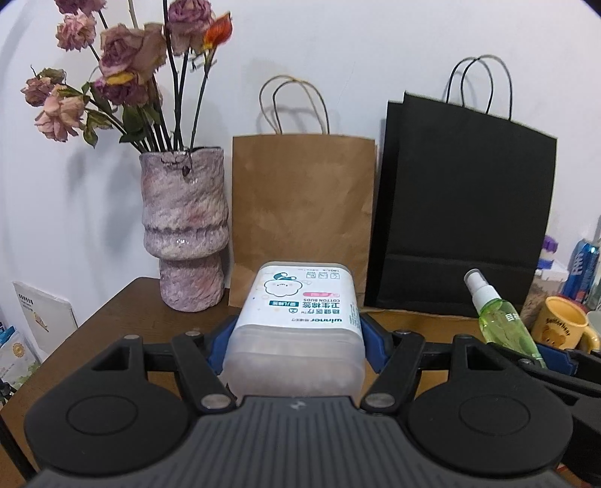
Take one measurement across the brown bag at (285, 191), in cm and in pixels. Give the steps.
Real size ~ 20.4 cm
Opposite edges: (232, 190), (372, 193)
Apparent size = sqrt((372 - 232)**2 + (193 - 190)**2) = 140 px
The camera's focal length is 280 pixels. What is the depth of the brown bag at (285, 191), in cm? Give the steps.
Depth = focal length * real size / apparent size = 280 * 20.4 / 140 = 40.8 cm
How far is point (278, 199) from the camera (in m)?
0.39
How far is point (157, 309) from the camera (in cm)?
40.2
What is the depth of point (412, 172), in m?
0.30
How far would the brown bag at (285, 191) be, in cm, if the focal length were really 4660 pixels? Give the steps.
Depth = focal length * real size / apparent size = 4660 * 20.4 / 140 = 679.0 cm
